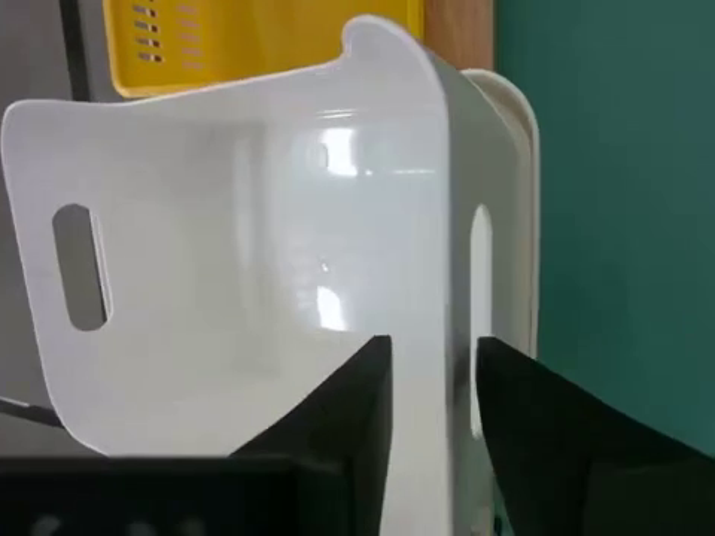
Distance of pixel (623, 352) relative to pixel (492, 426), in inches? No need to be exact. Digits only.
9
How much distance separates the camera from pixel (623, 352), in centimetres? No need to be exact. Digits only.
28
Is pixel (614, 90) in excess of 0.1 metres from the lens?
Yes.
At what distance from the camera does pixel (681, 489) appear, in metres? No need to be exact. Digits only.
0.04
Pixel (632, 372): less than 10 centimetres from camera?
No.
